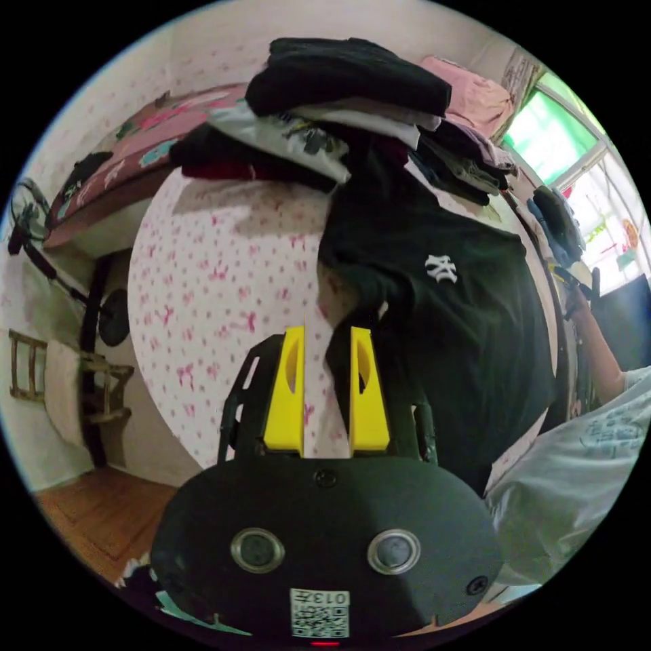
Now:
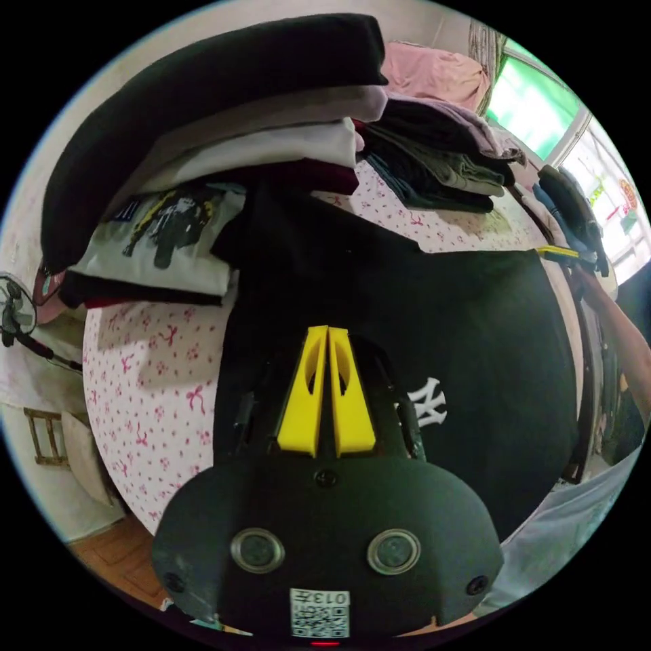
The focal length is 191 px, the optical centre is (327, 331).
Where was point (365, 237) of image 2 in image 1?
[413, 186]
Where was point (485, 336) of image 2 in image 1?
[477, 262]
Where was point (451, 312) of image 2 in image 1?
[457, 241]
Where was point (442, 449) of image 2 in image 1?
[459, 313]
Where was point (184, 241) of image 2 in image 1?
[324, 148]
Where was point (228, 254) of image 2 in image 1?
[350, 164]
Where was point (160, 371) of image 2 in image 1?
[262, 223]
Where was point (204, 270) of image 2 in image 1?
[335, 165]
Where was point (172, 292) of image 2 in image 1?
[304, 171]
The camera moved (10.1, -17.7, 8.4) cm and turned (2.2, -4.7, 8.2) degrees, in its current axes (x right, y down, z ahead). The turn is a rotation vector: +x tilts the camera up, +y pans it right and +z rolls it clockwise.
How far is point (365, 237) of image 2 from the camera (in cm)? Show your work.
Same point in image 1: (413, 186)
Lens distortion: too large to triangulate
Depth ≈ 18.2 cm
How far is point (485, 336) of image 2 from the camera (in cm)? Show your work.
Same point in image 1: (477, 262)
Lens distortion: too large to triangulate
Depth ≈ 19.5 cm
